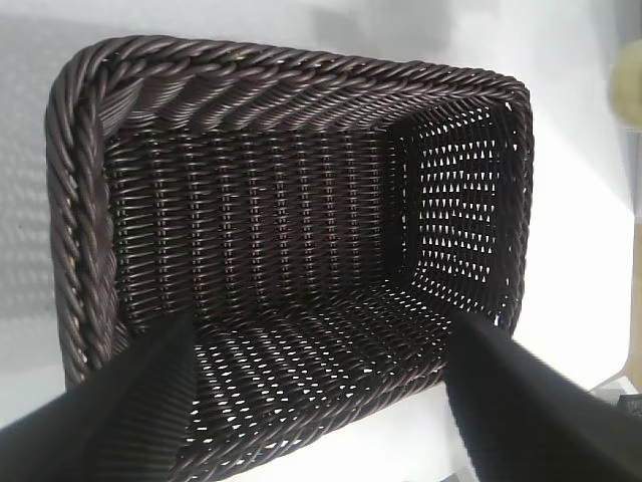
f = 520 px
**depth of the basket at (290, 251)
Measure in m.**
about 0.342 m

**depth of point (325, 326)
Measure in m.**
about 0.329 m

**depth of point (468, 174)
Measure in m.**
about 0.349 m

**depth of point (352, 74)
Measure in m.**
about 0.238 m

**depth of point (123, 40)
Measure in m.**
about 0.184 m

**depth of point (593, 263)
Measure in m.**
about 0.608 m

